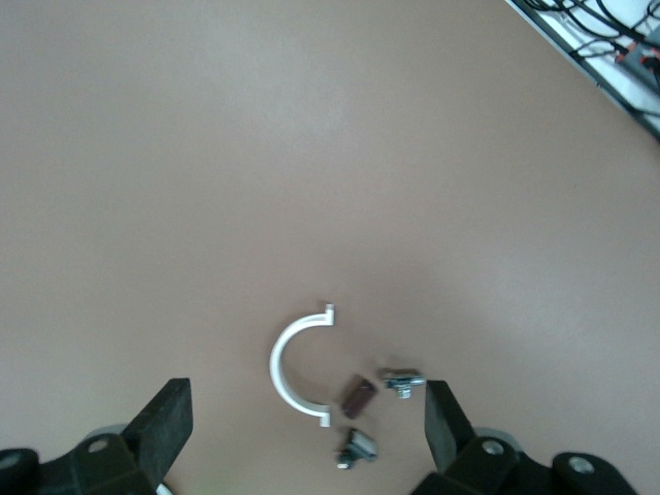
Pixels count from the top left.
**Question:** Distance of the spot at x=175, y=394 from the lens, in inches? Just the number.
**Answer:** 5.5

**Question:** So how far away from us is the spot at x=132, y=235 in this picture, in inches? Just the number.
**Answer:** 24.6

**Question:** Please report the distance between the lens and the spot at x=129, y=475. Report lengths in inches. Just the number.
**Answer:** 3.6

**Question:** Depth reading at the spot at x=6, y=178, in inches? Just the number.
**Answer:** 24.3

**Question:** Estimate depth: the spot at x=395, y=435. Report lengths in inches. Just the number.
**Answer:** 26.0

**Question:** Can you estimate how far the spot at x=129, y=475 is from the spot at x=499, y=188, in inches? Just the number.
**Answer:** 23.4

